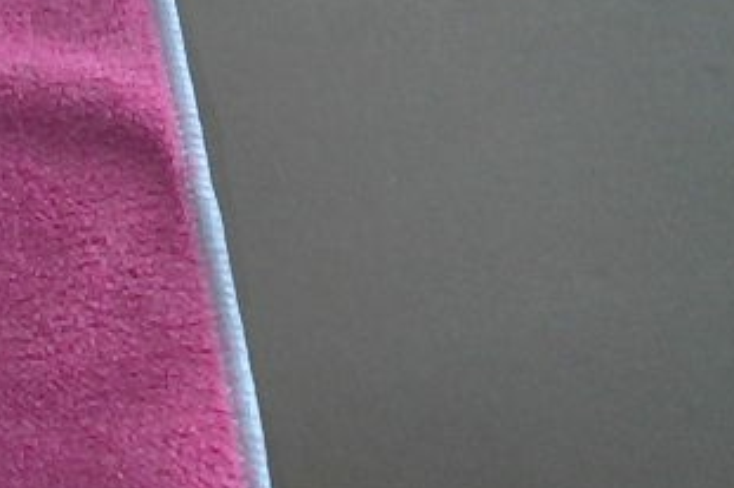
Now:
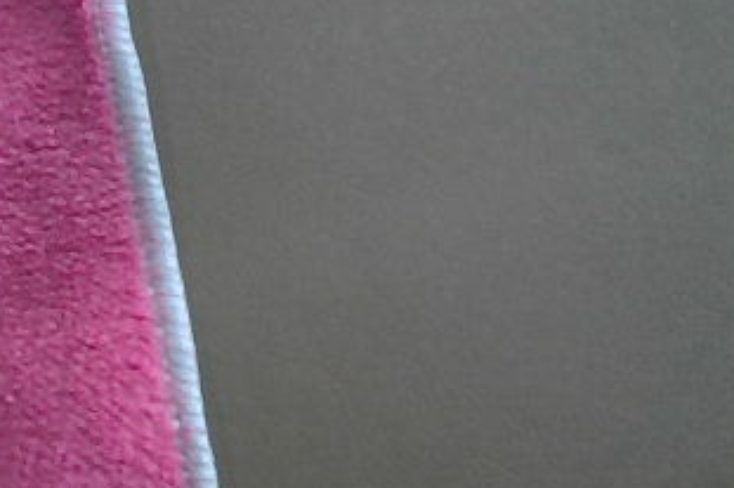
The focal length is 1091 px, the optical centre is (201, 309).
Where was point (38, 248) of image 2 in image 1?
[140, 355]
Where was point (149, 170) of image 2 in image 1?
[226, 293]
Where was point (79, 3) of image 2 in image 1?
[170, 159]
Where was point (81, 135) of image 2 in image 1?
[172, 264]
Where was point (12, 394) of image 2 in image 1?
[122, 472]
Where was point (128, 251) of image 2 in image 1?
[210, 357]
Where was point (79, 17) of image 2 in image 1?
[170, 171]
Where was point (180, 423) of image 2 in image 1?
out of view
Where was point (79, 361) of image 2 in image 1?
[172, 446]
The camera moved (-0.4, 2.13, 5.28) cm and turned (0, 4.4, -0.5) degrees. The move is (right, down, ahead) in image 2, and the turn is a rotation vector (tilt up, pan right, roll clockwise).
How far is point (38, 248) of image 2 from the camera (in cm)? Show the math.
Same point in image 1: (140, 355)
Lens distortion: small
Without the rotation = (140, 355) rotated by (0, -4.4, 0.5) degrees = (55, 354)
Disparity in y = 354 - 248 = 106 px
Pixels from centre = 354 - 309 = 45 px
Depth = (focal length * move down - pixels from centre * move ahead) / disparity = (1091 * 2.13 - 45 * 5.28) / 106 = (2323.83 - 237.6) / 106 = 2086.23 / 106 = 19.7 cm
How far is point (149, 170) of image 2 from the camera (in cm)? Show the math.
Same point in image 1: (226, 293)
Lens distortion: small
Without the rotation = (226, 293) rotated by (0, -4.4, 0.5) degrees = (142, 293)
Disparity in y = 293 - 170 = 123 px
Pixels from centre = 293 - 309 = -16 px
Depth = (focal length * move down - pixels from centre * move ahead) / disparity = (1091 * 2.13 - (-16) * 5.28) / 123 = (2323.83 - (-84.48)) / 123 = 2408.31 / 123 = 19.6 cm
